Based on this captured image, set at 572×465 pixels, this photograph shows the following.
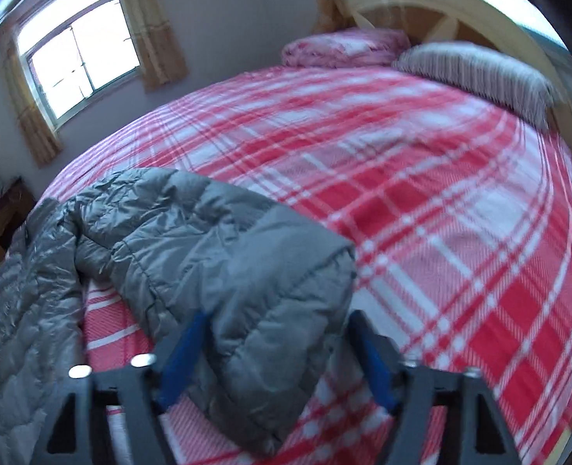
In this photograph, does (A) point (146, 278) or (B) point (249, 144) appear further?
(B) point (249, 144)

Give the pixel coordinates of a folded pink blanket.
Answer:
[343,48]

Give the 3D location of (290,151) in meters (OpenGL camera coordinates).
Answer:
(0.006, 0.095, -0.271)

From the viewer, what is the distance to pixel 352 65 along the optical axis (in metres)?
0.766

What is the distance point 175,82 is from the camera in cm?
162.7

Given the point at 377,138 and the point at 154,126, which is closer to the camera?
the point at 377,138

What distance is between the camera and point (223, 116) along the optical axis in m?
0.468

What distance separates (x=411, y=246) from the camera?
14.5cm

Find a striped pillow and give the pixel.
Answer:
(475, 75)

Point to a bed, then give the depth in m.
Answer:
[455,203], 0.166 m

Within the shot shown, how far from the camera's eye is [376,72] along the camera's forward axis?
2.182 ft

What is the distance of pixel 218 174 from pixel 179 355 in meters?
0.230

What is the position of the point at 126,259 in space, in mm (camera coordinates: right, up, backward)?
(-123, -19, -154)

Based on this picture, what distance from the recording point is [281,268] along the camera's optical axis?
0.113m

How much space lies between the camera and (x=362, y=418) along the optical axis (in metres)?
0.083

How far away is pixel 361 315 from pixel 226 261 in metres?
0.077

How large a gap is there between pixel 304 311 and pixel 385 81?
71.3cm

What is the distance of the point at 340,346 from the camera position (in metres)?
0.112

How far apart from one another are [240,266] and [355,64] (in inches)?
39.46

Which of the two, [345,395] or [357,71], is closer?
[345,395]
